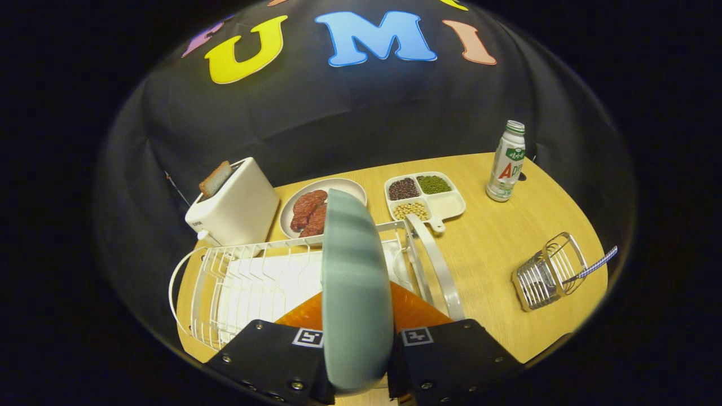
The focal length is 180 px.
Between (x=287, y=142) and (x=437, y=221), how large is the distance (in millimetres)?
527

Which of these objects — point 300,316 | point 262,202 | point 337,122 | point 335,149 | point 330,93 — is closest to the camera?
point 300,316

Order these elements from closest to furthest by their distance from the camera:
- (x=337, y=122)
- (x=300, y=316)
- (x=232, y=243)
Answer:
(x=300, y=316)
(x=232, y=243)
(x=337, y=122)

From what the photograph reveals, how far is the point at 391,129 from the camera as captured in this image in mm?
567

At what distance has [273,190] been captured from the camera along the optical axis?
0.443m

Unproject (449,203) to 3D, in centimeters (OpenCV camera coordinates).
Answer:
(17.2, -1.5, 35.3)

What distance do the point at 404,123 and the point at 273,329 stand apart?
0.662 m

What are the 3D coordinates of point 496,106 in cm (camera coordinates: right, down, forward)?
(53.9, -49.3, 49.4)

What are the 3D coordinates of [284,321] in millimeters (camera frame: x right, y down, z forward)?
(-43, 68, 74)

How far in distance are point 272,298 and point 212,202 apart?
220 mm

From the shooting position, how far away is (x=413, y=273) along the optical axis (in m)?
0.253

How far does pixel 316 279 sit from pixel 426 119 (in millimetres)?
638

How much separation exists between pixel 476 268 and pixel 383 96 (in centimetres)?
58.5

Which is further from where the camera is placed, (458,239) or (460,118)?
(460,118)

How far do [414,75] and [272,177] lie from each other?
25.66 inches

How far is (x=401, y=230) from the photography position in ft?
1.080

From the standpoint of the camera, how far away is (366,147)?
600 mm

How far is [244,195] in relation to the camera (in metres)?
0.325

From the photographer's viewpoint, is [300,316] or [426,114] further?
[426,114]

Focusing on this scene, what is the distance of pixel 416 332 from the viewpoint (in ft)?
0.208

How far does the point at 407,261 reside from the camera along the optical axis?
0.887 feet

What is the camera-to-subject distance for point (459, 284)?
0.234m

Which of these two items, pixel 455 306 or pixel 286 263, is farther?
pixel 286 263
